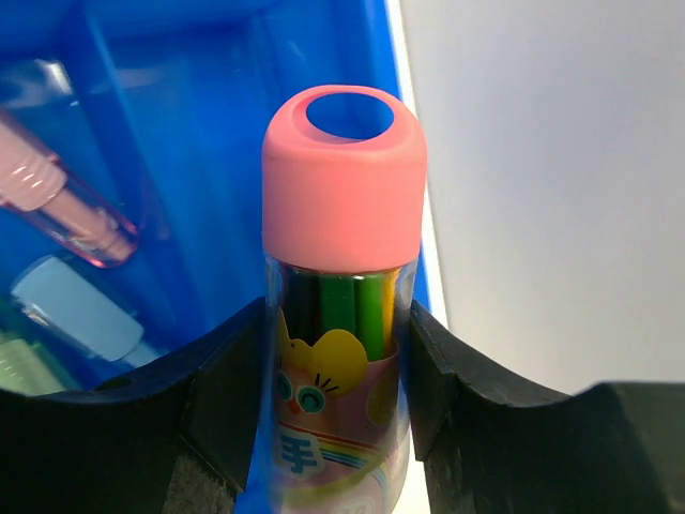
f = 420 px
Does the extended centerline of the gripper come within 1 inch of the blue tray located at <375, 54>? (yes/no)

no

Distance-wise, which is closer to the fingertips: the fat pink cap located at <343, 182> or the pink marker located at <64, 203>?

the fat pink cap

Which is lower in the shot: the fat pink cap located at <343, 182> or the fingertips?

the fingertips

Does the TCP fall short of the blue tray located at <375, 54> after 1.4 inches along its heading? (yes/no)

yes

